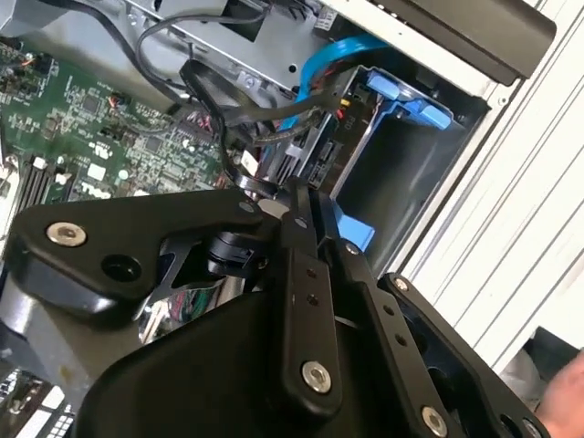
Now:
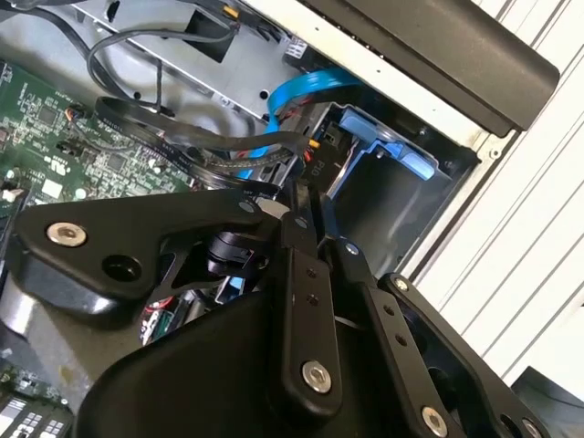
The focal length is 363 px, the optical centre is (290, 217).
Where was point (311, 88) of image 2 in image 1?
[341, 53]
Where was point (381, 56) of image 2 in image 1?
[403, 20]
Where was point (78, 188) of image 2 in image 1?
[120, 170]
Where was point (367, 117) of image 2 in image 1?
[390, 77]
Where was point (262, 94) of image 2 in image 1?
[291, 68]
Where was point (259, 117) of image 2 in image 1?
[289, 89]
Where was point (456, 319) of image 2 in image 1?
[473, 280]
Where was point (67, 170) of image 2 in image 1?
[109, 153]
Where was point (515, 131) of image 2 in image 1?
[519, 80]
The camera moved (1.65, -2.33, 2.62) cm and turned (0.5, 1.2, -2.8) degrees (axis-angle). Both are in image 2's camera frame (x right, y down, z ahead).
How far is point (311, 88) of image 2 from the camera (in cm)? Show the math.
Same point in image 1: (341, 53)
Lens distortion: small
Corrected for the turn = (341, 53) rotated by (-0.5, -1.2, 2.8) degrees = (341, 60)
Parallax in x = 341 - 311 = 30 px
Pixels from centre = 341 - 290 = 51 px
Depth = (focal length * move right - pixels from centre * move ahead) / parallax = (363 * 1.65 - 51 * 2.62) / 30 = (598.95 - 133.62) / 30 = 465.33 / 30 = 15.5 cm
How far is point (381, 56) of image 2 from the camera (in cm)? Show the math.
Same point in image 1: (403, 20)
Lens distortion: small
Corrected for the turn = (403, 20) rotated by (-0.5, -1.2, 2.8) degrees = (403, 31)
Parallax in y = 31 - 56 = -25 px
Pixels from centre = 31 - 217 = -186 px
Depth = (focal length * move down - pixels from centre * move ahead) / parallax = (363 * (-2.33) - (-186) * 2.62) / (-25) = (-845.79 - (-487.32)) / (-25) = -358.47 / (-25) = 14.3 cm
